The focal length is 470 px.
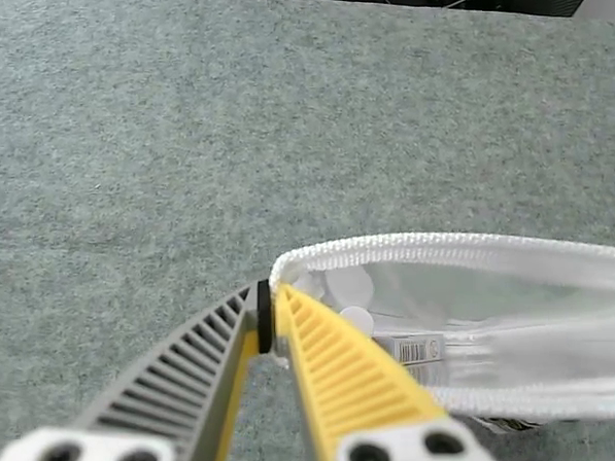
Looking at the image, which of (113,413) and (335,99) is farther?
(335,99)

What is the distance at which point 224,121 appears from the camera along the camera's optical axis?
340mm

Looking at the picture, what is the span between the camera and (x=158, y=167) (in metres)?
0.324

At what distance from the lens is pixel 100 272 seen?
0.972 feet

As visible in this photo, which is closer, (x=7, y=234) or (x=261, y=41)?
(x=7, y=234)

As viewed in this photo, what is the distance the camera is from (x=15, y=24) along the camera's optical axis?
1.168ft

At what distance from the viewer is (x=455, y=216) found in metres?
0.329

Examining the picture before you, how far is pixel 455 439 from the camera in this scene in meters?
0.078

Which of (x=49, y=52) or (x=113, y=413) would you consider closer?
(x=113, y=413)

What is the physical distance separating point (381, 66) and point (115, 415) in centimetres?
34.1

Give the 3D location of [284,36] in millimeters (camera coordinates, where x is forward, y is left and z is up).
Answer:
(370, 18, 155)

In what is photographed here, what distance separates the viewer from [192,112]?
340mm

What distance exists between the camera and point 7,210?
0.304 metres

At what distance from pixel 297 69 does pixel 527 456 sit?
0.301 meters

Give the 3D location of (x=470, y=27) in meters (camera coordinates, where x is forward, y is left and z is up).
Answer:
(0.387, -0.133, 0.167)

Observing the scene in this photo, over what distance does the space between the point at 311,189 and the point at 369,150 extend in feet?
0.175
